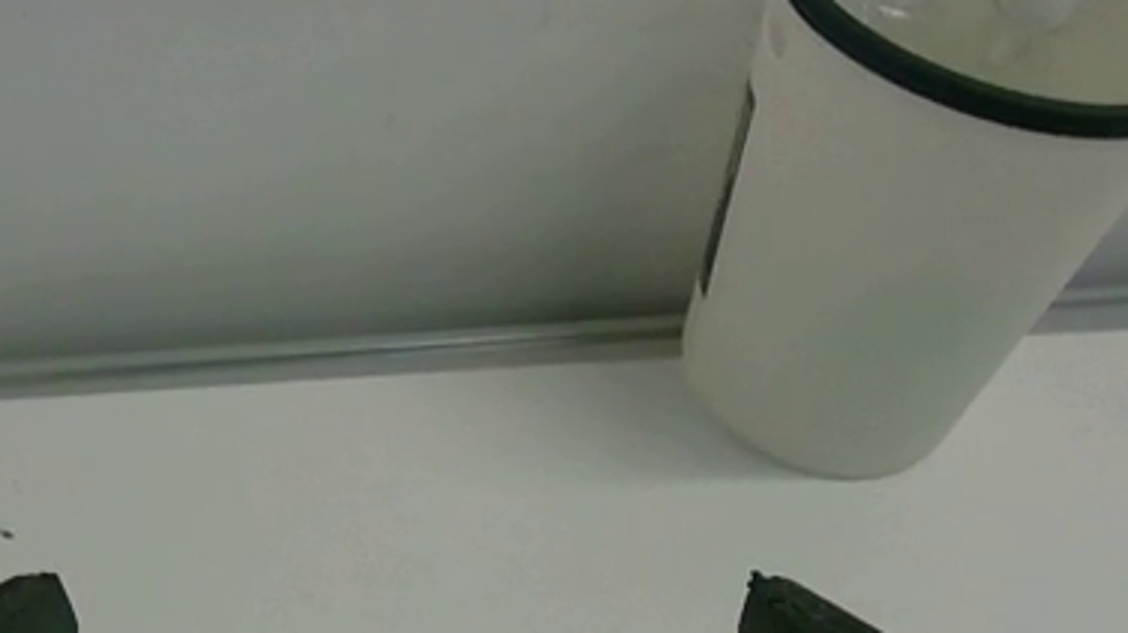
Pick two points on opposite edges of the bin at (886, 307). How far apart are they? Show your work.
Physical size ≈ 17.8 cm
Opposite edges: (761, 26), (1066, 282)
Size in pixels = √((1066 − 761)² + (282 − 26)²) = 398 px
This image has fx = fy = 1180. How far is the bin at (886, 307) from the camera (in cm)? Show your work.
Distance from the camera = focal length × physical size / size in pixels = 1180 × 17.8 / 398 = 52.8 cm
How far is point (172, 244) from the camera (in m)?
0.634
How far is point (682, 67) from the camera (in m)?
0.605
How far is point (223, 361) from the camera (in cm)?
66.7
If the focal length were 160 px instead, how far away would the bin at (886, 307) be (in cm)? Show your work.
Distance from the camera = focal length × physical size / size in pixels = 160 × 17.8 / 398 = 7.2 cm
